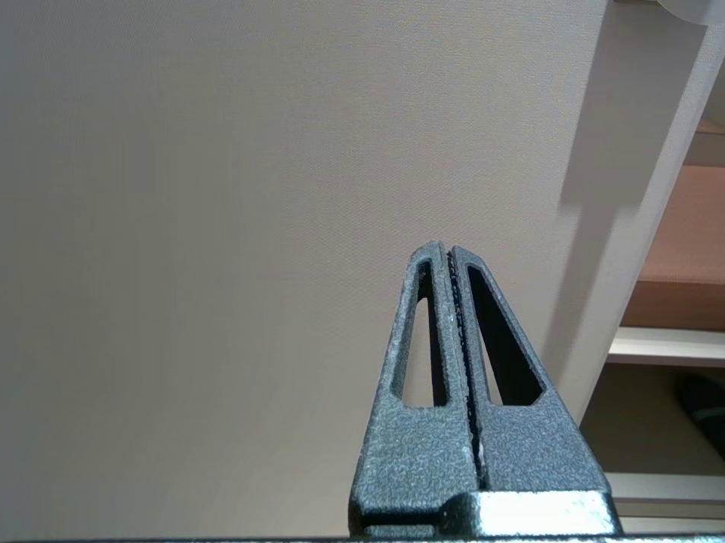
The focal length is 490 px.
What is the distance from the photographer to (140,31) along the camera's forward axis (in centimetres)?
37.6

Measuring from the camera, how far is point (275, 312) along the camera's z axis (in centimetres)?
51.7

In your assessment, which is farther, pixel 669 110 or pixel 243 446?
pixel 243 446

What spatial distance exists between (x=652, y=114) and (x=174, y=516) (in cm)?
78.6

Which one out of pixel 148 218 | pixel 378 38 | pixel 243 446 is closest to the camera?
pixel 378 38

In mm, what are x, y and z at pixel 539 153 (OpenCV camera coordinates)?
(150, -101, 412)

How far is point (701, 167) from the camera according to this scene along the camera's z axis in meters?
0.949

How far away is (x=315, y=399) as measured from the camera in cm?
59.0

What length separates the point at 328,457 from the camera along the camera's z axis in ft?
2.138

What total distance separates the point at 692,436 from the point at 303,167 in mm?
981

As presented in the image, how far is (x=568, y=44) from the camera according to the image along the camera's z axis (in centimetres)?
36.3

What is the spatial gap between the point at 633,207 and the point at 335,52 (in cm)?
29.4

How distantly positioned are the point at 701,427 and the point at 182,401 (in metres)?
0.983

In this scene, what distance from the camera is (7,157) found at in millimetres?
435

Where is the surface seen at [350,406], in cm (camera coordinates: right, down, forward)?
(-1.4, 16.2, 59.6)

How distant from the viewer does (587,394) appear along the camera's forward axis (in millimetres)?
577

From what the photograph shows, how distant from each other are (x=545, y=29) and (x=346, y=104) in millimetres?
160

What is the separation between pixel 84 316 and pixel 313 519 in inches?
17.19

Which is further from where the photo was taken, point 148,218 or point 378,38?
point 148,218

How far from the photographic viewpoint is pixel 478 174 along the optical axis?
425 millimetres

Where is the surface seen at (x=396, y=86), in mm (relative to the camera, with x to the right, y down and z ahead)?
(27, -145, 388)

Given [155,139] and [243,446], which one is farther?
[243,446]

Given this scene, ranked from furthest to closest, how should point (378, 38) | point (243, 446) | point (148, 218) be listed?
point (243, 446) > point (148, 218) > point (378, 38)
